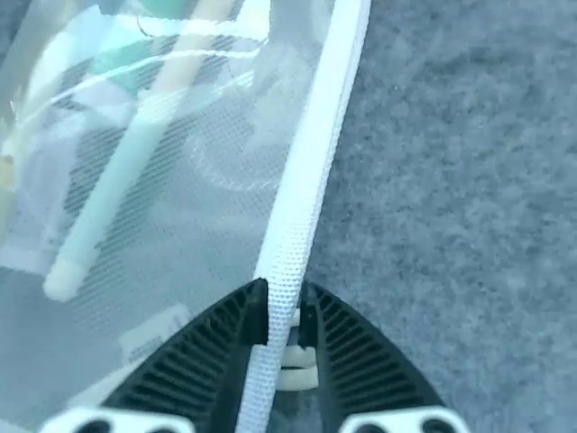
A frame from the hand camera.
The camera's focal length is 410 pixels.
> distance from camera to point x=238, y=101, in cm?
14.9 cm
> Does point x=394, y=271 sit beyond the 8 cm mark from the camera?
yes
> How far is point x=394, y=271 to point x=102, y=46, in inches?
5.7 in
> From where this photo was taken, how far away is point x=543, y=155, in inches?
5.5 in
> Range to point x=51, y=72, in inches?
6.5 in
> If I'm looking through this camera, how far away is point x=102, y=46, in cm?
16.4 cm
